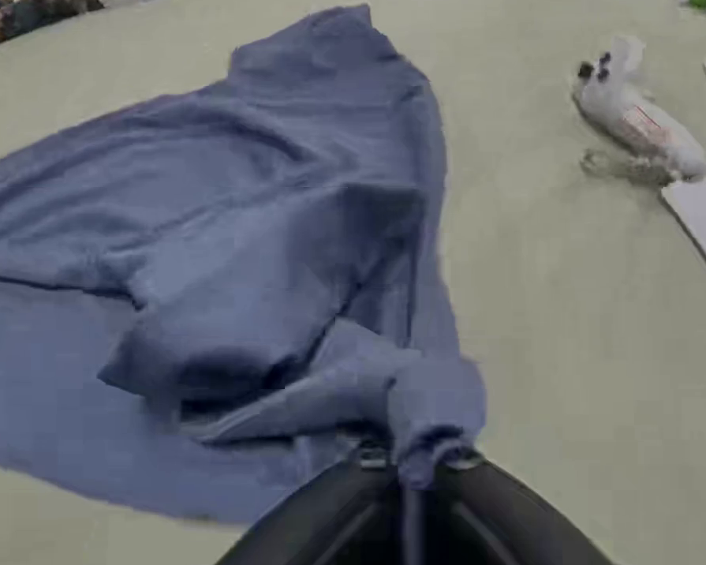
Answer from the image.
So how far away from us is the point at (311, 248) in this picture, in meters? Roughly is fine.
Answer: 0.20
Depth to the point at (86, 78), please. Measure in meters. Roughly is fine.
Answer: 0.51
Kindly provide the distance between the point at (311, 248) and the point at (550, 357). Measure in meters. Roughly is fine.
Answer: 0.11
Give me the depth of the point at (704, 351). Measure in meters. Roughly is fine.
Answer: 0.16
